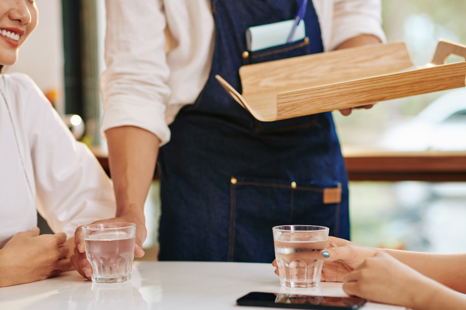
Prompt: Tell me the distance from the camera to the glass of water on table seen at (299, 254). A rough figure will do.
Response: about 102 cm

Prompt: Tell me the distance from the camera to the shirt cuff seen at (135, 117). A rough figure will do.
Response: about 131 cm

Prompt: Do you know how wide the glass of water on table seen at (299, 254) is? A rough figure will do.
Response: about 7 cm

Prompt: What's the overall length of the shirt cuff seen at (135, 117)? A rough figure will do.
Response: about 12 cm

